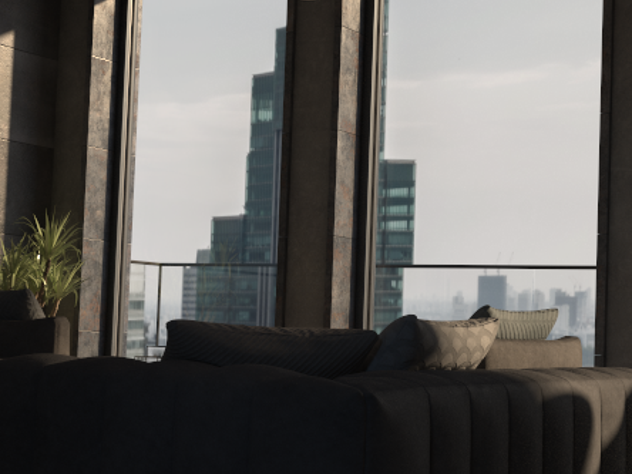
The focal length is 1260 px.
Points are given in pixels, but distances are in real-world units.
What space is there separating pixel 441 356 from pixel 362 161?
422 centimetres

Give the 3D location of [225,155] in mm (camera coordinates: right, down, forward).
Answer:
(-571, -510, 7912)

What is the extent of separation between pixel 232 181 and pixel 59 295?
128cm

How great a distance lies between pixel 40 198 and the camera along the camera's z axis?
27.1 feet

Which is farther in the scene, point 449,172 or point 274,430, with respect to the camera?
point 449,172

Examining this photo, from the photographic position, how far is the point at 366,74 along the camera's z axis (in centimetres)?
735

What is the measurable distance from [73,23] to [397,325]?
5.83m

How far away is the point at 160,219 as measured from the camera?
816cm

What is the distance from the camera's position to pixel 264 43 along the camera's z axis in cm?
782

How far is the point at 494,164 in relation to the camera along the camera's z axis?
6912 millimetres

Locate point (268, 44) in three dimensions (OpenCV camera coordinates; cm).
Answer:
(-30, -119, 780)

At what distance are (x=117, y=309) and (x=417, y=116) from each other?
2486 mm

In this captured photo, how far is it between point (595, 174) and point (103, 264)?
3.35 meters

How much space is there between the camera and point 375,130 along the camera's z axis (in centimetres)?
734

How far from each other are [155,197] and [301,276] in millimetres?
1457

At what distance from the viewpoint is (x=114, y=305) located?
8272 millimetres

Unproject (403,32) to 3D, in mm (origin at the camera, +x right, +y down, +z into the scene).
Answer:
(504, -1183, 7289)

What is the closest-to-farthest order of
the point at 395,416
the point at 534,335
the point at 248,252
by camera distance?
the point at 395,416, the point at 534,335, the point at 248,252

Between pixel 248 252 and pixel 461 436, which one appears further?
pixel 248 252

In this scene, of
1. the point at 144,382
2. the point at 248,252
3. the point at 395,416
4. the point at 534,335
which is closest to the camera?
the point at 395,416

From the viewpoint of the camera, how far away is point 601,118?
629cm

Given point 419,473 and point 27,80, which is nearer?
point 419,473

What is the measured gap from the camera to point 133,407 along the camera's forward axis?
2775 millimetres
